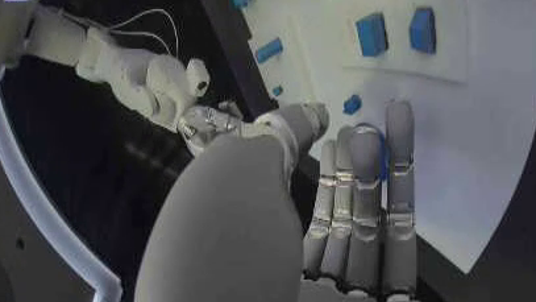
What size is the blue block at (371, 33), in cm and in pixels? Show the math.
True size ≈ 2.4 cm
Edge pixels: (368, 15), (375, 56)
Apparent size = √((375 - 368)² + (56 - 15)²) = 42 px
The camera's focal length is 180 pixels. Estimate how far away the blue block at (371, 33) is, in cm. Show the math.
Depth = focal length · true size / apparent size = 180 · 2.4 / 42 = 10.3 cm
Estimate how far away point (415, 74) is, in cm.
10.2
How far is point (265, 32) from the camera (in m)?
0.262
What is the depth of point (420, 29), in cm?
6.7
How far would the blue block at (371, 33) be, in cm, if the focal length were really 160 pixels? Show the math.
Depth = focal length · true size / apparent size = 160 · 2.4 / 42 = 9.1 cm
